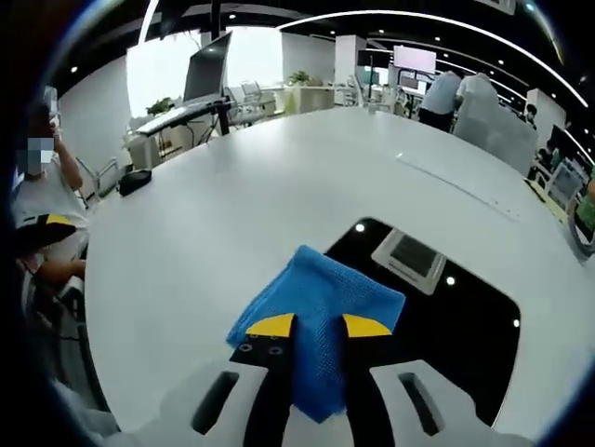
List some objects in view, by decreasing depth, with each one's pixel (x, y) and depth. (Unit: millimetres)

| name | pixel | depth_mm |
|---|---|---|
| white desk | [307, 99] | 3244 |
| green potted plant | [300, 77] | 3143 |
| office chair | [252, 91] | 3063 |
| office chair | [245, 115] | 2732 |
| computer monitor | [412, 83] | 1931 |

